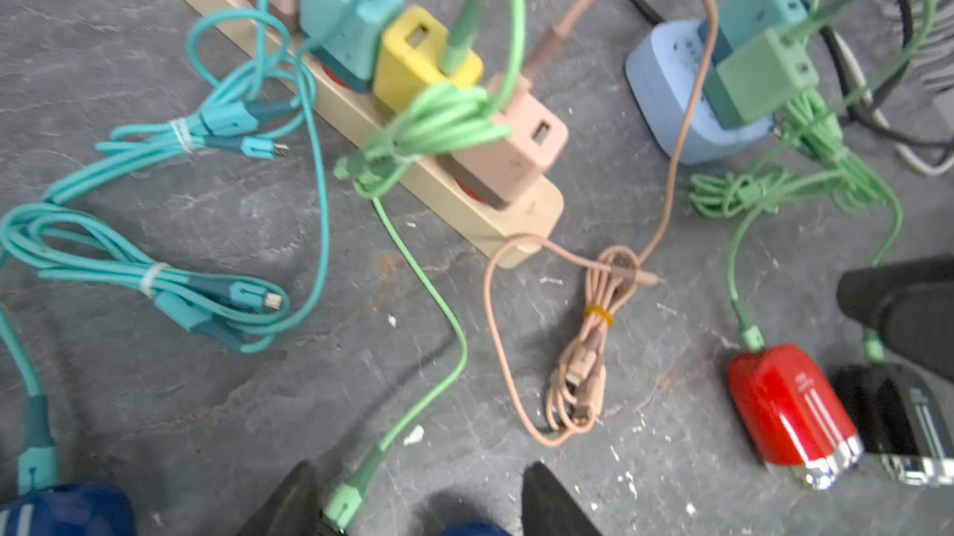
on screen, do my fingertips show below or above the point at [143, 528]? above
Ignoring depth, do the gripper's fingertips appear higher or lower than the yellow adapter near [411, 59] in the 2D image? lower
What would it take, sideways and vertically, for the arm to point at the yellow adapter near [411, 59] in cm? left: 0 cm / up: 8 cm
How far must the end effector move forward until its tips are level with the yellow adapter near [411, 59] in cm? 11 cm
